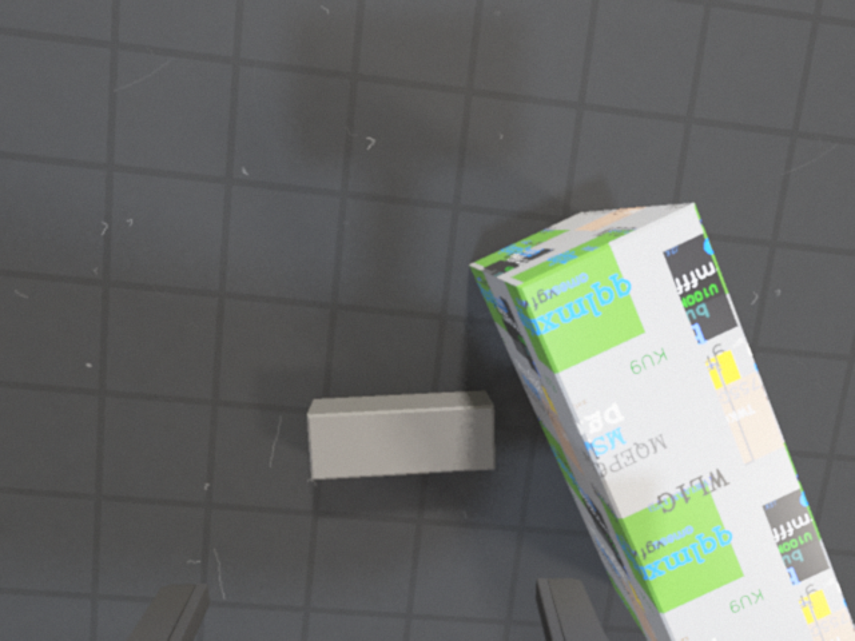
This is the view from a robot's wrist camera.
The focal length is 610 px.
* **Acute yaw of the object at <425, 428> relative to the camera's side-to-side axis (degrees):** 2
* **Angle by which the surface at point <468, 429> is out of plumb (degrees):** 90
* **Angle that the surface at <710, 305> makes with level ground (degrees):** 0
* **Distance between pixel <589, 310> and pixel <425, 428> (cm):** 8
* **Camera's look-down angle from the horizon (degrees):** 81
